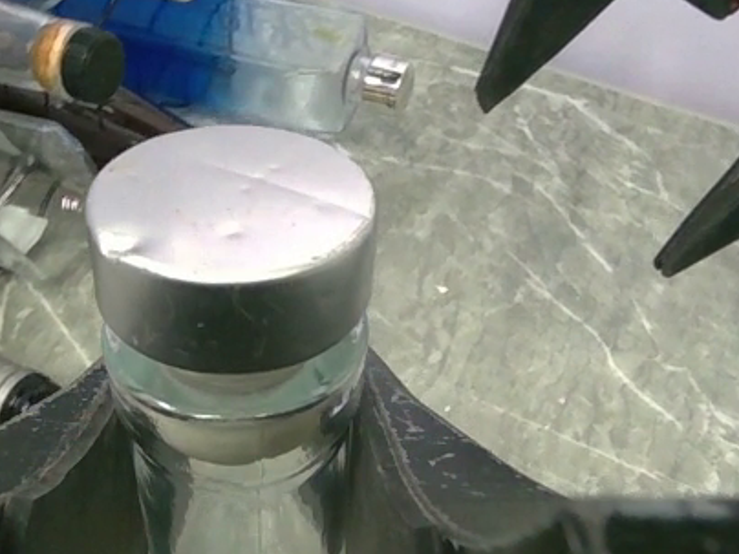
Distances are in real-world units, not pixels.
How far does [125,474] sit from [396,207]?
15.59 inches

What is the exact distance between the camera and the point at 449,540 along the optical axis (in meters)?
0.053

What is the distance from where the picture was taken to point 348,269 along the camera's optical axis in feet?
0.277

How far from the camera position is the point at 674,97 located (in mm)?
617

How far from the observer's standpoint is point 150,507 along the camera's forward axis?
0.364 feet

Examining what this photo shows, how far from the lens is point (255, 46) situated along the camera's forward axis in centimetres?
47.4

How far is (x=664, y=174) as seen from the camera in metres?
0.529

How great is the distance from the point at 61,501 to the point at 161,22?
1.517ft

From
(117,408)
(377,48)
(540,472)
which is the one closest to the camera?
(117,408)

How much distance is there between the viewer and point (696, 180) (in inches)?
20.76

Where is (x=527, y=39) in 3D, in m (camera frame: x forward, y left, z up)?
(0.291, -0.057, 0.086)

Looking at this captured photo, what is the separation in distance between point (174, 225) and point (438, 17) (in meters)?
0.661

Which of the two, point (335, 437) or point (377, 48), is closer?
point (335, 437)

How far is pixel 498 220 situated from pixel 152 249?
419 millimetres

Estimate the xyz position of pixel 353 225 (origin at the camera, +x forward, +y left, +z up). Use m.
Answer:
(0.084, 0.002, 0.005)

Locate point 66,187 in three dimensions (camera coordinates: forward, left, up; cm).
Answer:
(37.8, 15.0, 4.4)

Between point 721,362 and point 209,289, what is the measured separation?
1.295ft

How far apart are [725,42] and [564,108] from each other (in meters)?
0.129

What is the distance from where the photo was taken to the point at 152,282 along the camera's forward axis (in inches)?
3.08

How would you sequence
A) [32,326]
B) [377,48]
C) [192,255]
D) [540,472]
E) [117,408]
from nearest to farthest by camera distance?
[192,255] < [117,408] < [540,472] < [32,326] < [377,48]

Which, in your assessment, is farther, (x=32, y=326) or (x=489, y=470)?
(x=32, y=326)

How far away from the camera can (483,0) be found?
2.198ft

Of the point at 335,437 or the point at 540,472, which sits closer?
the point at 335,437
